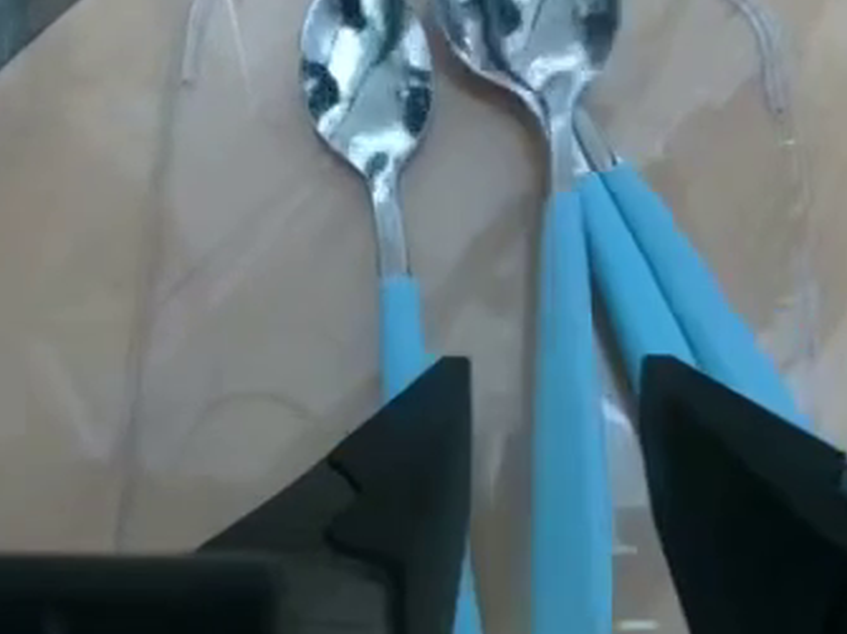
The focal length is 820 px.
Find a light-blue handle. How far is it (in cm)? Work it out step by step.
Location: (567, 418)
Edge pixels: (534, 425), (603, 425)
Apparent span = 603 − 534 = 69 px
True span ≈ 1.2 cm
Distance from the camera = focal length × true span / apparent span = 820 × 1.2 / 69 = 14.3 cm
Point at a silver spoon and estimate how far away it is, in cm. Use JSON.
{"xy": [365, 54], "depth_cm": 18.2}
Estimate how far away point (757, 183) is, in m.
0.20
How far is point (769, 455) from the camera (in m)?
0.07
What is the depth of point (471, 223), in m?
0.18
